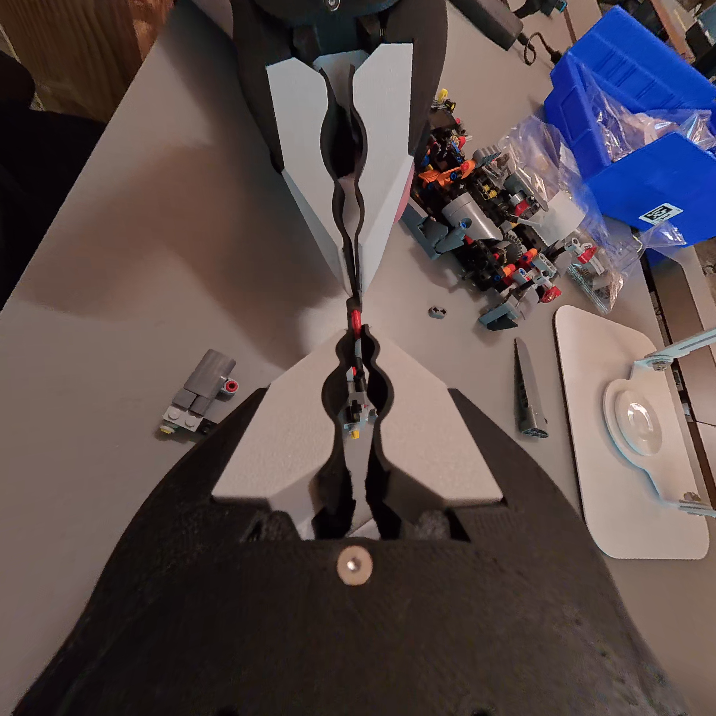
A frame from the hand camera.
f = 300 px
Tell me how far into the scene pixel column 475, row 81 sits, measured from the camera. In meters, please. I'd say 0.393 m.
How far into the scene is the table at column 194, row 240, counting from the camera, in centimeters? It's about 19.0 cm away.
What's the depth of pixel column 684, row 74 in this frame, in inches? Roughly 16.5 in from the viewpoint.
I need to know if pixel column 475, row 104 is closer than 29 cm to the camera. No.
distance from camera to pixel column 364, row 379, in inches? It's 7.4 in away.
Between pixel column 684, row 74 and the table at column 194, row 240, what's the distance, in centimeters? Straight line: 68.4 cm.
